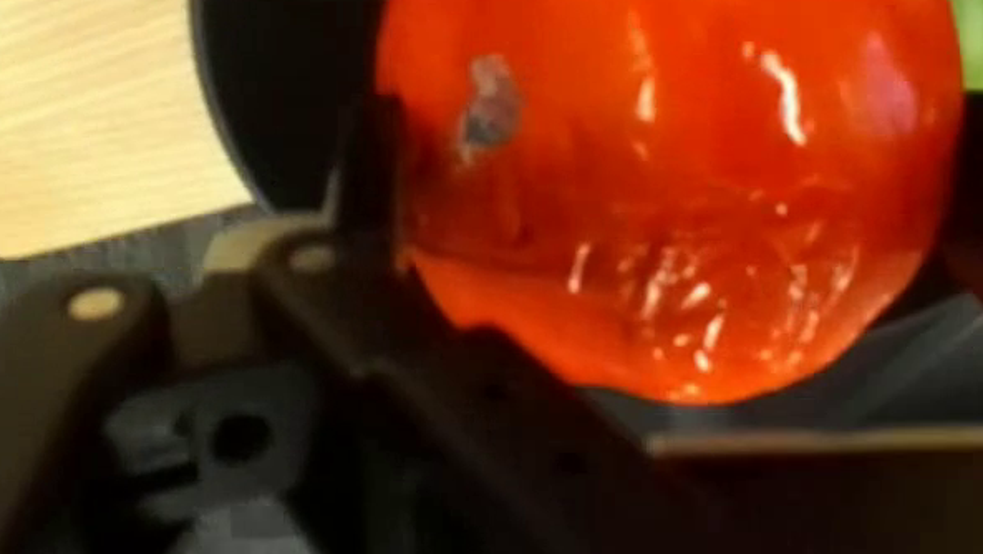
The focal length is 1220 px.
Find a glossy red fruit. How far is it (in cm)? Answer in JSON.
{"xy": [668, 52], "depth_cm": 13.1}
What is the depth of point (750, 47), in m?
0.131
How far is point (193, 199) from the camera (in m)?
0.286
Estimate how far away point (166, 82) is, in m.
0.265
